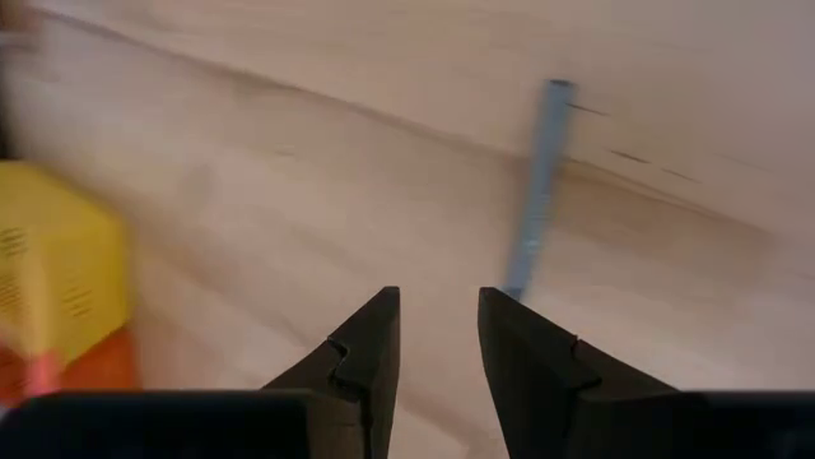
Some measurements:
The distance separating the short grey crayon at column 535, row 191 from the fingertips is 0.06 m.
